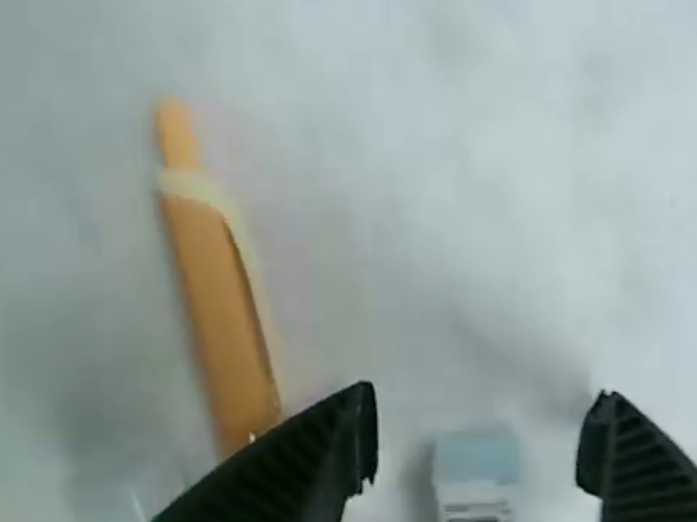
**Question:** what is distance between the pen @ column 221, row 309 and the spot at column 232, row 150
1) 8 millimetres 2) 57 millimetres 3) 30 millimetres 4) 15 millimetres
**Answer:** 3) 30 millimetres

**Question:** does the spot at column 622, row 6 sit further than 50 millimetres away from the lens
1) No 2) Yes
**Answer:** 2) Yes

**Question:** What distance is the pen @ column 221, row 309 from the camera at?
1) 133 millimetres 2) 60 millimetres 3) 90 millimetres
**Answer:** 1) 133 millimetres

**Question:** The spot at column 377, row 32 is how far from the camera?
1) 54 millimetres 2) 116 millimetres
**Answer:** 2) 116 millimetres

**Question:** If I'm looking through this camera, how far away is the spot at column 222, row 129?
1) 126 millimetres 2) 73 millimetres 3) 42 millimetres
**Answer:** 1) 126 millimetres

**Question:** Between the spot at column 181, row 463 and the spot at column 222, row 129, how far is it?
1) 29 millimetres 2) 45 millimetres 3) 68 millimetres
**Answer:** 3) 68 millimetres

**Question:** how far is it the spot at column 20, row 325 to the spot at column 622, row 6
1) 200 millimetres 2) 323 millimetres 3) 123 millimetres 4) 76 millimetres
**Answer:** 3) 123 millimetres

